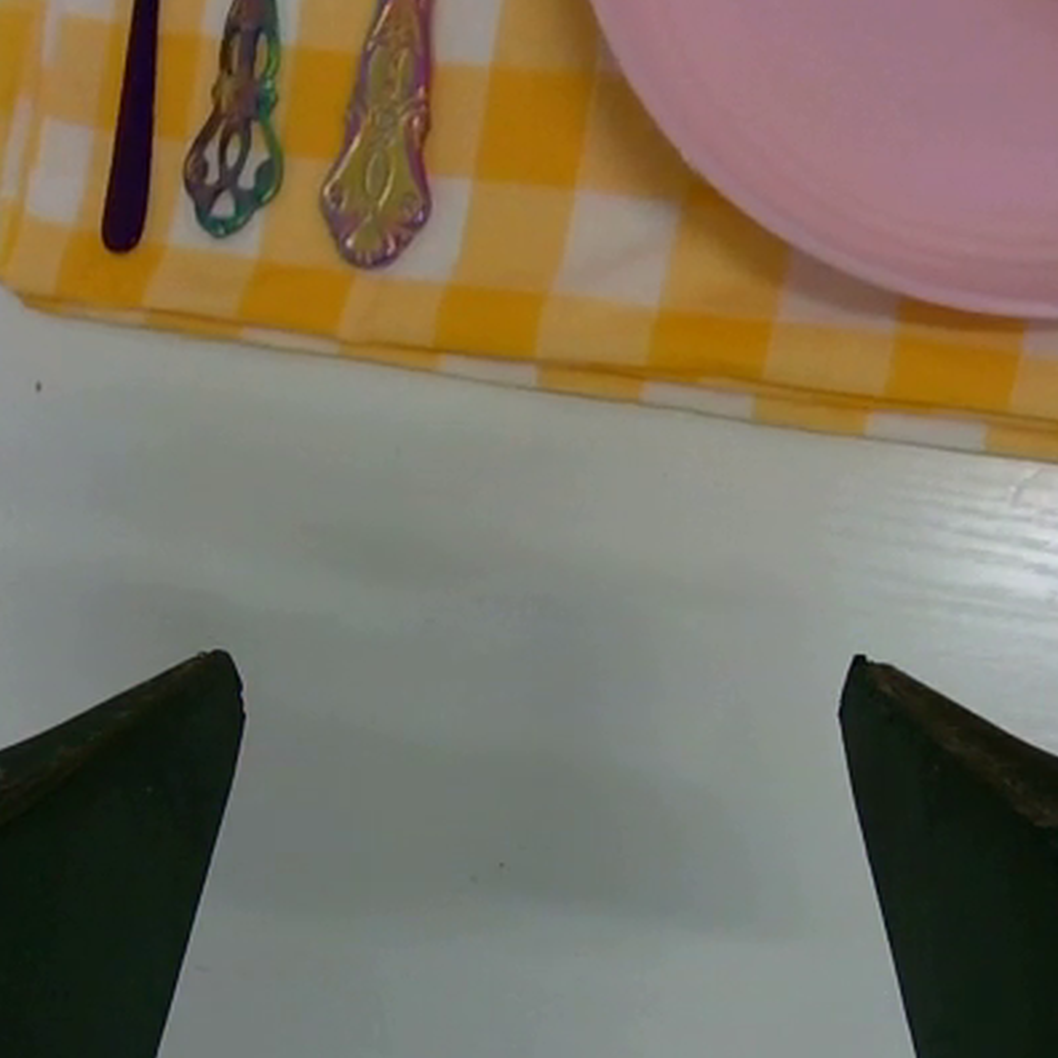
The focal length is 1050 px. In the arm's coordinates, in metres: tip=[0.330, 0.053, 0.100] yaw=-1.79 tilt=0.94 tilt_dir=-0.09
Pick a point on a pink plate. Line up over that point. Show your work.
Pink plate: pixel (981, 124)
Going straight down, the gripper lands at: (626, 656)
Gap right in the picture ≈ 0.079 m
Gap up in the picture ≈ 0.113 m
Picture right, in the arm's axes = (cos(yaw), sin(yaw)) = (cos(-1.79), sin(-1.79)) = (-0.217, -0.976)
Picture up, in the arm's axes = (-sin(yaw), cos(yaw)) = (0.976, -0.217)
Move = gap right × picture right + gap up × picture up = 0.079 × (-0.217, -0.976) + 0.113 × (0.976, -0.217) = (0.093, -0.102) m
New position = tip + move = (0.330, 0.053) + (0.093, -0.102) = (0.423, -0.049) m
Distance to move = √(0.093² + (-0.102)²) = 0.138 m
Lined up to begin with (within 0.02 m)? 0.138 ≥ 0.02, so no
